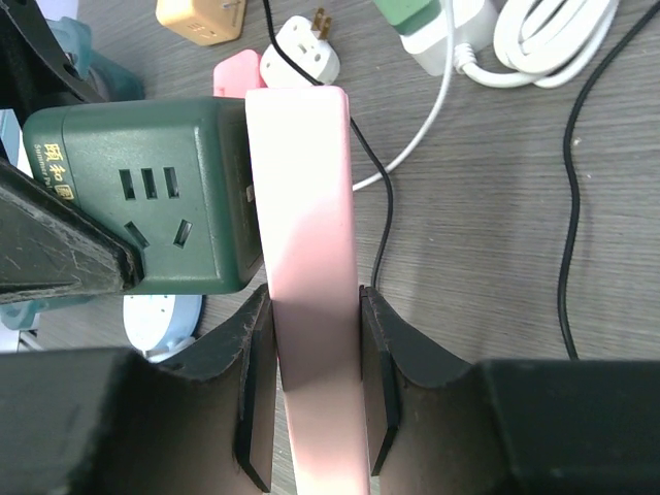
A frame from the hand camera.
the depth at the surface at (198, 477), in cm? Return JSON.
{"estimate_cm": 6.3}
how far away is the surface at (391, 370) from the camera in this shot
(Unit: cm) Return JSON.
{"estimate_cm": 8.4}
How far apart are the surface at (198, 477) and the surface at (385, 205) in real space, point to point, in cm? Return JSON.
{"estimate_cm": 22.3}
What is the depth value of the surface at (330, 377), in cm? Return JSON.
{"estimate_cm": 13.1}
Is the surface at (385, 205) at a shallower depth than the surface at (367, 397)? Return JSON.
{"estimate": false}
